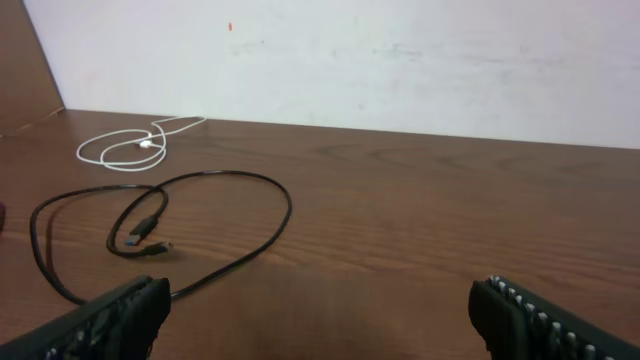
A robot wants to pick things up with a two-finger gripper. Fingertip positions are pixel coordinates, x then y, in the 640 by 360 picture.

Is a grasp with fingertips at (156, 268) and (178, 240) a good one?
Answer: Yes

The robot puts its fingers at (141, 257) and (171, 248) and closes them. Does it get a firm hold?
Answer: No

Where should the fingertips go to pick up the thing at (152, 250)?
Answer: [[149, 274], [179, 234]]

